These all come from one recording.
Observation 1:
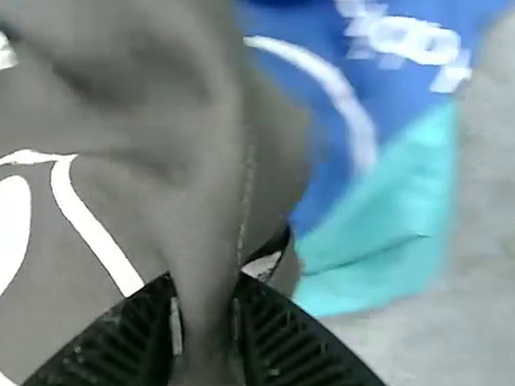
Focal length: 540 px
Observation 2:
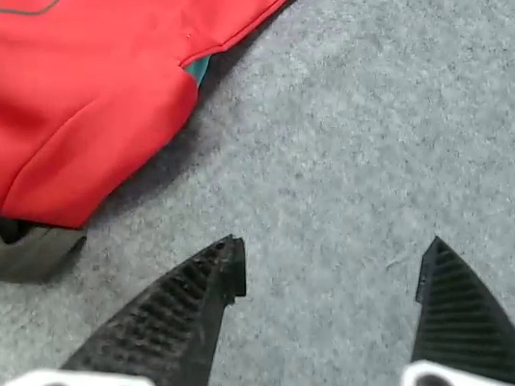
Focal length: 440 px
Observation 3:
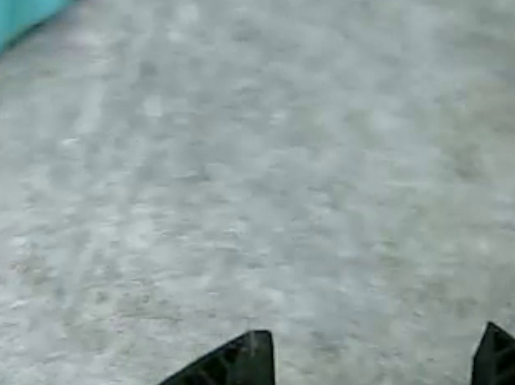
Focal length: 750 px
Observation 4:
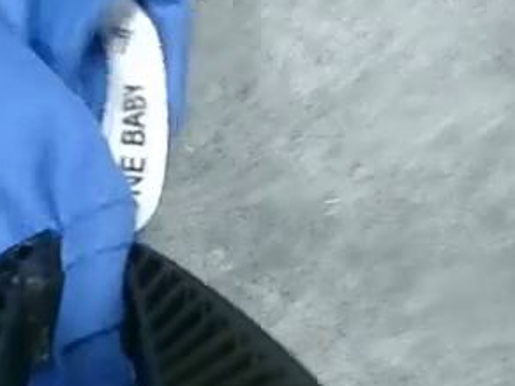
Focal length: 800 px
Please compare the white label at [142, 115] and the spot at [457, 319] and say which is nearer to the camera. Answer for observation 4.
the white label at [142, 115]
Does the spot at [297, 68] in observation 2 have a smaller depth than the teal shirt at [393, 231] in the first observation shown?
nope
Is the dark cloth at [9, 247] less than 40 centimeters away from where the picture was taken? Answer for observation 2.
yep
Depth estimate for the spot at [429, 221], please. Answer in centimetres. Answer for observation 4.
18.6 centimeters
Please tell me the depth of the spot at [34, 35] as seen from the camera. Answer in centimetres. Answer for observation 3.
20.7 centimeters
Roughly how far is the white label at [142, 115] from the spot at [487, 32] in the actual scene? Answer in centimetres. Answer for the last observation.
7.7 centimeters
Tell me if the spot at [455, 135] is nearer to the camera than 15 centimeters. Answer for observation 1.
nope
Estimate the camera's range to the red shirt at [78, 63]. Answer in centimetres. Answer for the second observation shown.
23.5 centimeters
